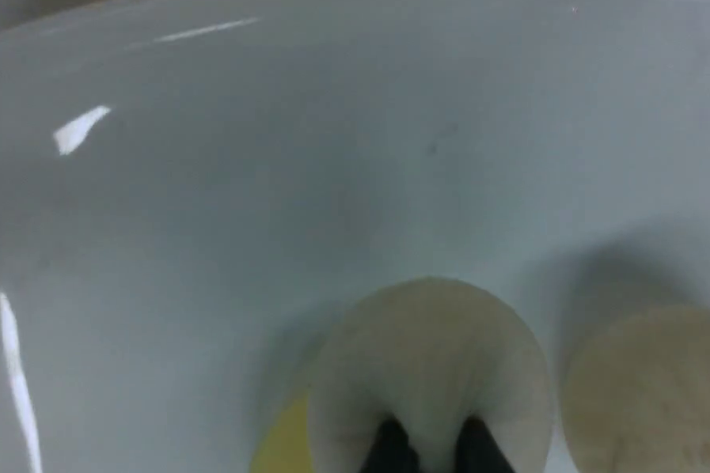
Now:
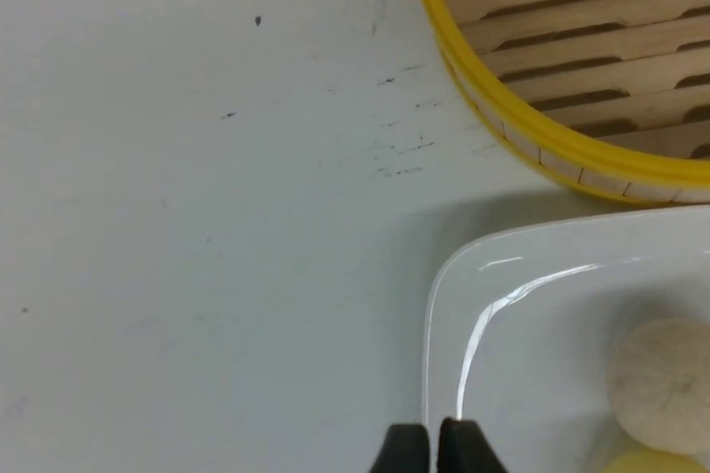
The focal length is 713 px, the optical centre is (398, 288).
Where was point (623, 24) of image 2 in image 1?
out of view
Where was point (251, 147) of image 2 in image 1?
out of view
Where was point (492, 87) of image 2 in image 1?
out of view
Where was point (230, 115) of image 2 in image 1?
out of view
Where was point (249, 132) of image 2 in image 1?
out of view
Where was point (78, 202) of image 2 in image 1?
out of view
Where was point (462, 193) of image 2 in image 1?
out of view
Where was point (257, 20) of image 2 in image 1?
out of view
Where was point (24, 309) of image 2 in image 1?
out of view
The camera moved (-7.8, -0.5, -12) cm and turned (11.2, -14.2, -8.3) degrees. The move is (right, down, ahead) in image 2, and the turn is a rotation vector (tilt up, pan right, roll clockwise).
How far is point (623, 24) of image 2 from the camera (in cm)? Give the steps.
In image 1: out of view, so can't triangulate
Estimated depth: about 29.6 cm
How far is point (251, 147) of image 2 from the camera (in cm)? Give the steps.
In image 1: out of view, so can't triangulate
Estimated depth: about 35.4 cm
